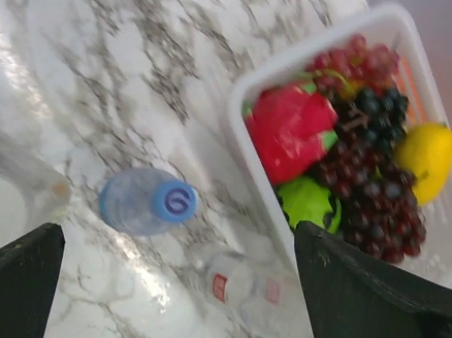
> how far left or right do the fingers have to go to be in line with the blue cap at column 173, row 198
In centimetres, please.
left 0.7
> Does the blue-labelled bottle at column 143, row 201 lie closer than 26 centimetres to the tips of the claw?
yep
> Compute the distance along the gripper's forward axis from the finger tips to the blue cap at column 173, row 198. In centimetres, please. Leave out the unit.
9.4
